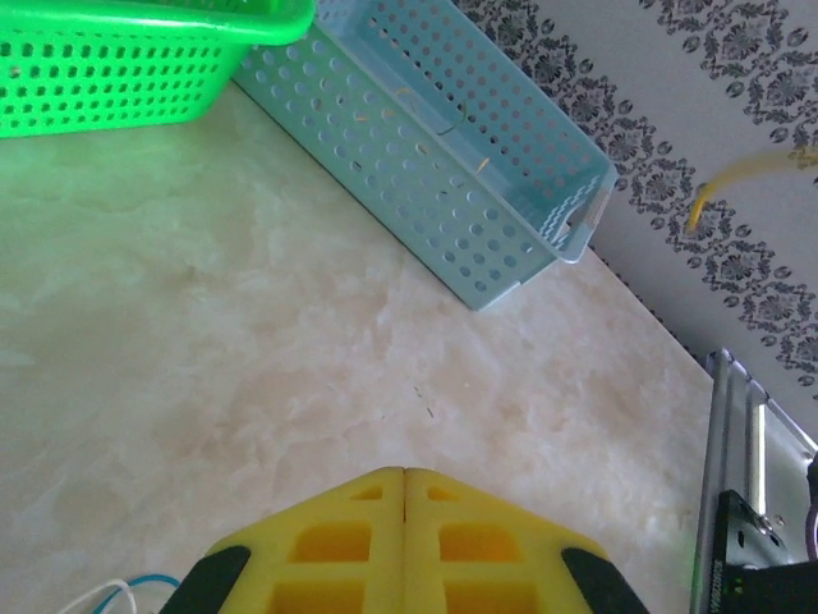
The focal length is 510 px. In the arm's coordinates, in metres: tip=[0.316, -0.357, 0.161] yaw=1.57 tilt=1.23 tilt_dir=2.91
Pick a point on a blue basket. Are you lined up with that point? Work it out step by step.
Blue basket: pixel (435, 154)
Where the gripper would land if lowered vertically: (197, 611)
Gap right in the picture ≈ 0.058 m
Gap up in the picture ≈ 0.239 m
Picture right, in the arm's axes = (cos(yaw), sin(yaw)) = (cos(1.57), sin(1.57)) = (0.001, 1.000)
Picture up, in the arm's axes = (-sin(yaw), cos(yaw)) = (-1.000, 0.001)
Move = gap right × picture right + gap up × picture up = 0.058 × (0.001, 1.000) + 0.239 × (-1.000, 0.001) = (-0.239, 0.058) m
Goal = tip + move = (0.316, -0.357) + (-0.239, 0.058) = (0.077, -0.299) m
Length of the move = √((-0.239)² + 0.058²) = 0.246 m
Lined up (within 0.02 m)? 0.246 ≥ 0.02, so no
